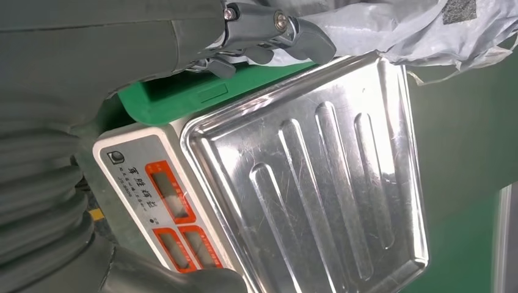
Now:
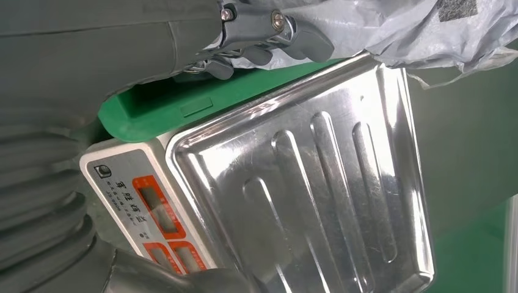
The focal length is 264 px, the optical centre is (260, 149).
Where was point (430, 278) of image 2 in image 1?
[425, 264]
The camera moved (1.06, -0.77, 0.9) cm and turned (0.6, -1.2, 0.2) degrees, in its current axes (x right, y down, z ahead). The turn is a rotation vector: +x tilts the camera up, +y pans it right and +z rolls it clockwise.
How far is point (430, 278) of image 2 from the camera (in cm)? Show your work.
Same point in image 1: (425, 264)
Lens distortion: small
Without the rotation = (425, 264) rotated by (-0.6, 1.2, -0.2) degrees = (434, 268)
Disparity in y = 268 - 278 = -10 px
Pixels from centre = 268 - 149 = 119 px
Depth = (focal length * move down - pixels from centre * move ahead) / disparity = (264 * (-0.77) - 119 * 0.9) / (-10) = (-203.28 - 107.1) / (-10) = -310.38 / (-10) = 31.0 cm
